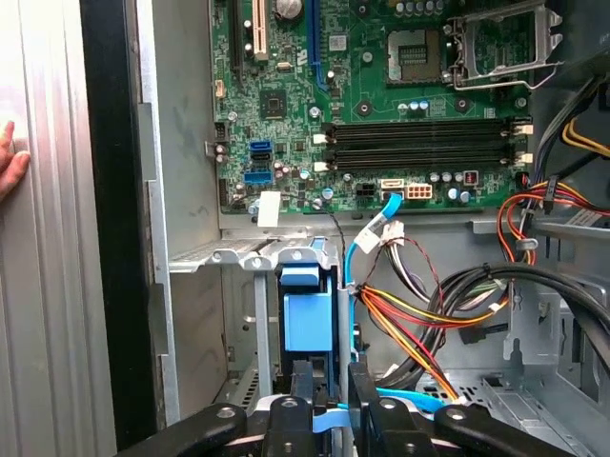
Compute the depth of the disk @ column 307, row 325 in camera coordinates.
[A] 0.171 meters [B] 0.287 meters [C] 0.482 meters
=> [A]
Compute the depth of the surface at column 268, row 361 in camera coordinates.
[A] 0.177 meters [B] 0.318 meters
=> [A]
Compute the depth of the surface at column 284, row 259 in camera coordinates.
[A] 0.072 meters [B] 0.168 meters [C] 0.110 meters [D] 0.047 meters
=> [B]
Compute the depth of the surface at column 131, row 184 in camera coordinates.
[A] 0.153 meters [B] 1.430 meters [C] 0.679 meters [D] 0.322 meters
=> [A]
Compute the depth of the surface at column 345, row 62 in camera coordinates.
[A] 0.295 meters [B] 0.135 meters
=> [A]
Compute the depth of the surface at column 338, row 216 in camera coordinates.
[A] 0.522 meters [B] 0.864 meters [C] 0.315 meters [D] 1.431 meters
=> [C]
